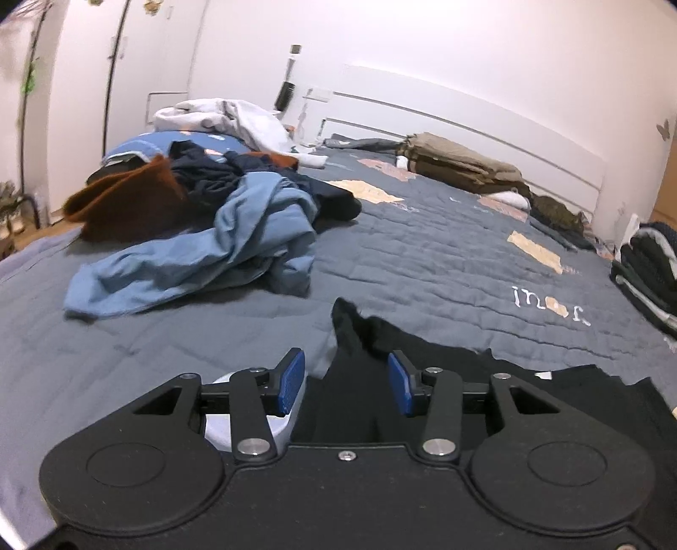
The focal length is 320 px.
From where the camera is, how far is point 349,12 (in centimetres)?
141.8

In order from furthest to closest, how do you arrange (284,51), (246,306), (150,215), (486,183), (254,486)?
(284,51), (486,183), (150,215), (246,306), (254,486)

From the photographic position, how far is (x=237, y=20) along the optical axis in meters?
1.534

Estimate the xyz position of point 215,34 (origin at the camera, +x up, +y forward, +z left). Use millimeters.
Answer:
(1740, 1597, 942)

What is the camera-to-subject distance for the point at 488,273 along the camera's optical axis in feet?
1.840

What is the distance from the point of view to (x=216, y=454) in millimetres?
54

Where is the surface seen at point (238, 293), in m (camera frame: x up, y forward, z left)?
(-0.016, 0.332, 0.119)

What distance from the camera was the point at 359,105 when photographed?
1.631m

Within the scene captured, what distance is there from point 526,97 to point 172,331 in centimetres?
200.7

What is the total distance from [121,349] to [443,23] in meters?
2.060

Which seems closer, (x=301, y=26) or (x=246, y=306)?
(x=246, y=306)

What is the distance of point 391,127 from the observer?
5.362ft

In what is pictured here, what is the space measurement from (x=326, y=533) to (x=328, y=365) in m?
0.241

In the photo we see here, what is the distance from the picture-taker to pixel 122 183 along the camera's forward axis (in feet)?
1.002

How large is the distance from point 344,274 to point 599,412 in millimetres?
377

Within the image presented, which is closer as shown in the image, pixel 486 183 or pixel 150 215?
pixel 150 215

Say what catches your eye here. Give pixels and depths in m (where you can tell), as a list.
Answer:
- bed (423, 262): 0.523 m
- black garment (464, 363)

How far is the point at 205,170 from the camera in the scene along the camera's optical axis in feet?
1.328
